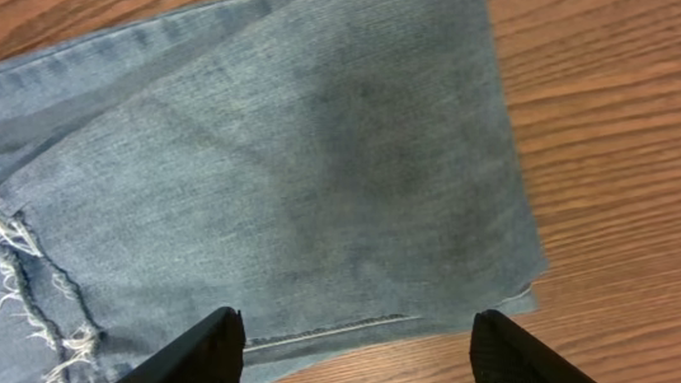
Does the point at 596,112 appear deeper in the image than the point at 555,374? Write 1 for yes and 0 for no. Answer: 1
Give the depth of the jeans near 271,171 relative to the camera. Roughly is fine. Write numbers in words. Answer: twenty-three centimetres
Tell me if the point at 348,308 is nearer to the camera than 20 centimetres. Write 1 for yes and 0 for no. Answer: 0
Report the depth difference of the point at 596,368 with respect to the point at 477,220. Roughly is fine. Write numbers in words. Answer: four centimetres
